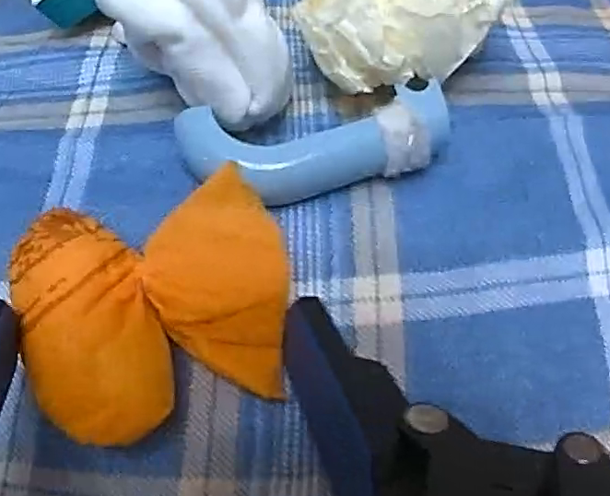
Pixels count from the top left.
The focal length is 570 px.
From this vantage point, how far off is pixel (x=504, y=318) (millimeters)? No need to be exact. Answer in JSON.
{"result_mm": 135}
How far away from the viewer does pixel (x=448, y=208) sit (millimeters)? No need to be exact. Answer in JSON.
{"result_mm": 149}
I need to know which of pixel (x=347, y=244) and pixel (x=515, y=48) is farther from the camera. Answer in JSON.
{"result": "pixel (x=515, y=48)"}
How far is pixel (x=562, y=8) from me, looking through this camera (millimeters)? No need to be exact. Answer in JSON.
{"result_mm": 193}
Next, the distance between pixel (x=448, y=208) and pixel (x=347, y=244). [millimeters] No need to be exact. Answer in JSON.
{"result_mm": 30}
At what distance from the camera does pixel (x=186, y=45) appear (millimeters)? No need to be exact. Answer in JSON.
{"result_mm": 126}
